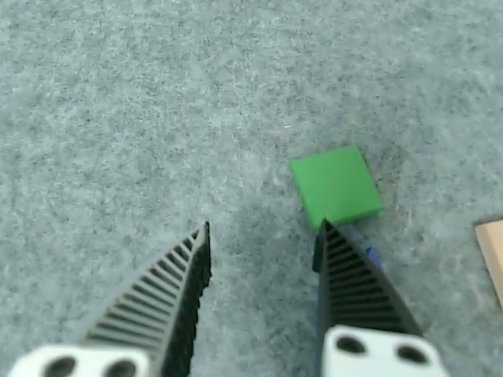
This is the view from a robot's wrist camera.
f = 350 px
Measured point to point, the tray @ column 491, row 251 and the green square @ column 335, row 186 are three inches apart.
